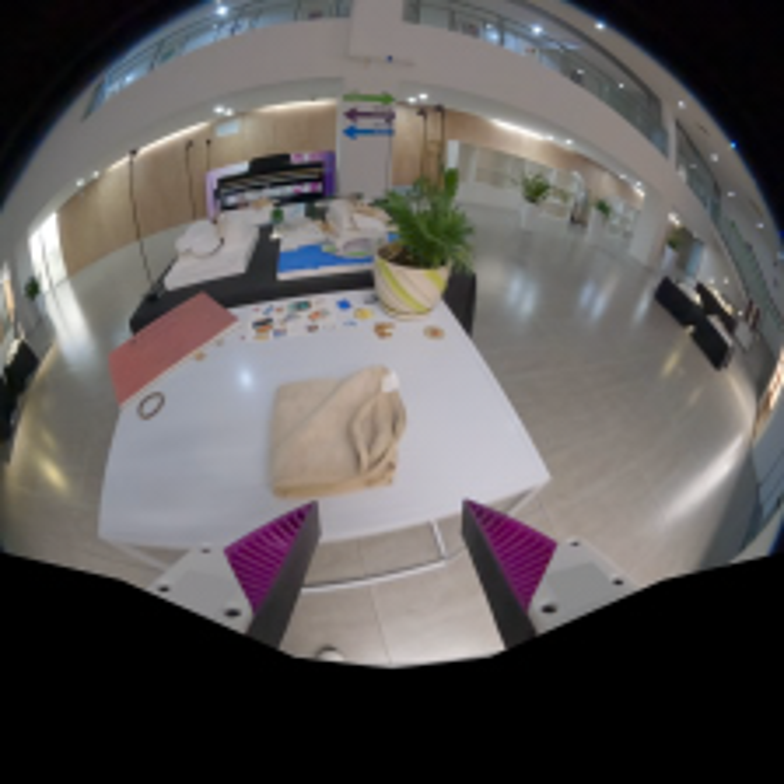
Question: Does the beige towel at (330, 435) surpass 50 cm in width? (Y/N)
Answer: N

Question: In terms of distance to the camera, which is greater: the beige towel at (330, 435) or the potted plant at (411, 274)?
Answer: The potted plant

Question: What's the as-the-crow-flies distance from the potted plant at (411, 274) to the beige towel at (330, 435)?
Answer: About 36.8 cm

